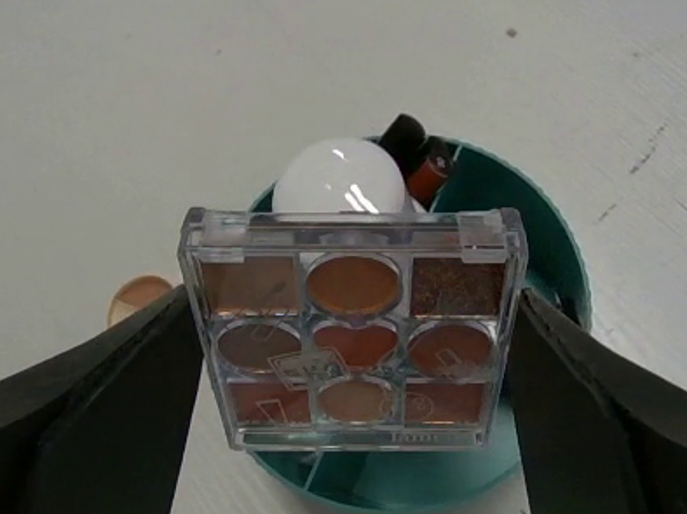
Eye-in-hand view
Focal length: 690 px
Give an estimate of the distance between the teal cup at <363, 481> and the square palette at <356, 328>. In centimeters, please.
17.6 cm.
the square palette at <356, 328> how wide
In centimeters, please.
6.3 cm.
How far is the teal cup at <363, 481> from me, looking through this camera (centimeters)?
29.2 cm.
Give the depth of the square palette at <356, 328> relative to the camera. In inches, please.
5.5 in.
